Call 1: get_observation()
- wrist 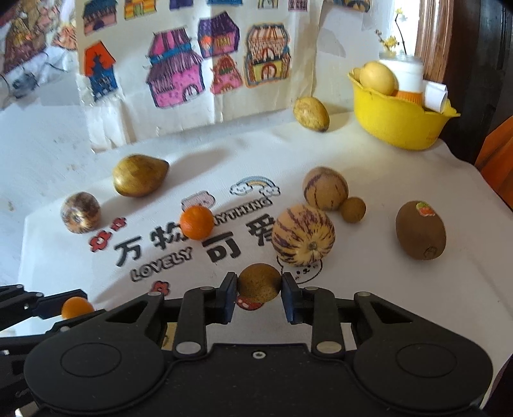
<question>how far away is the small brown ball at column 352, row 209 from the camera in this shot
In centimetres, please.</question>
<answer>24</answer>
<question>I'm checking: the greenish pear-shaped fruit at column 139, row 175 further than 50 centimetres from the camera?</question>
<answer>no</answer>
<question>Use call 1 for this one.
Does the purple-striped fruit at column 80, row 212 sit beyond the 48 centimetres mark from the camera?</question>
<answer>no</answer>
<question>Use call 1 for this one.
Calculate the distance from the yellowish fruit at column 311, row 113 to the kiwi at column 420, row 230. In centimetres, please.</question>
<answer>27</answer>
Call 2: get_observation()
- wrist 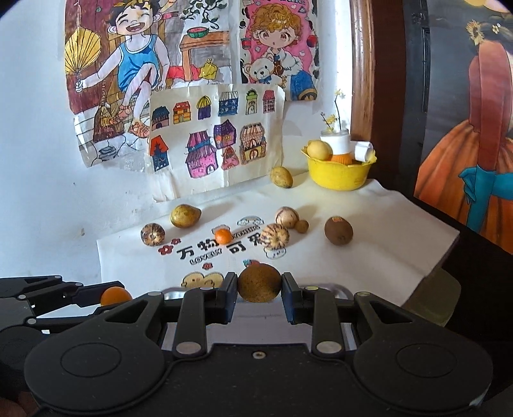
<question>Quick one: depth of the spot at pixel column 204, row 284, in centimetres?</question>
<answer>39</answer>
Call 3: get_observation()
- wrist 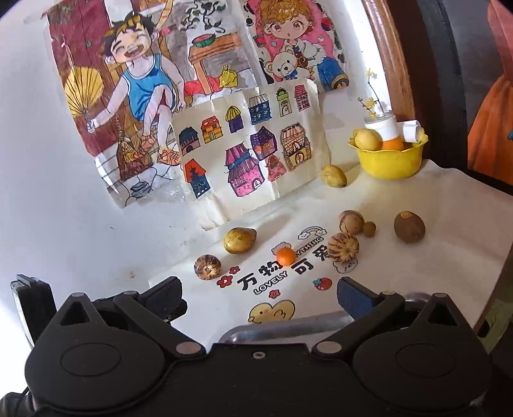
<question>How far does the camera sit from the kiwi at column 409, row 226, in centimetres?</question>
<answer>34</answer>
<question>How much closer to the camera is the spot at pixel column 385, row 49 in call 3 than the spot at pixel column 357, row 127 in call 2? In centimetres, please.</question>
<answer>21</answer>
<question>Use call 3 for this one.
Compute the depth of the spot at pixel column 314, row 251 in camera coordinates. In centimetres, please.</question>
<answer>44</answer>
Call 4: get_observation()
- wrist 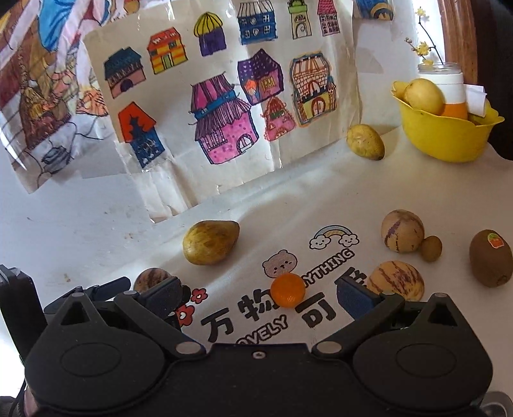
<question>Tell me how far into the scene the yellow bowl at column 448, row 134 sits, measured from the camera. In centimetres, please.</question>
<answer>26</answer>
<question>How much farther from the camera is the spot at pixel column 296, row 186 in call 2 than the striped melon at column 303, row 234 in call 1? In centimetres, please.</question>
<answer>50</answer>
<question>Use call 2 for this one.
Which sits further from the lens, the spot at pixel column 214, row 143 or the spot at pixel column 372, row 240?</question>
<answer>spot at pixel column 214, row 143</answer>
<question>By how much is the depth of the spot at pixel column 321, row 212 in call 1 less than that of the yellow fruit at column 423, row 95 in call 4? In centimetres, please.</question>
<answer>5</answer>
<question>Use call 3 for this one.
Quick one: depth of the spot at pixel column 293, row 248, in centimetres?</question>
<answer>46</answer>
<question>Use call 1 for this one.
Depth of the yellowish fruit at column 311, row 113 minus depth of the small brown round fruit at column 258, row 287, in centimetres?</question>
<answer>23</answer>
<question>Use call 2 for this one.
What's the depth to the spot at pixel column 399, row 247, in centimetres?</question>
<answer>44</answer>
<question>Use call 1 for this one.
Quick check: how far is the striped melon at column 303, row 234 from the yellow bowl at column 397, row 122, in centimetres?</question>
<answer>28</answer>
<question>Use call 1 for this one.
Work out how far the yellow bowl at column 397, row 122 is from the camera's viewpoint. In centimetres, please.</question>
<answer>31</answer>
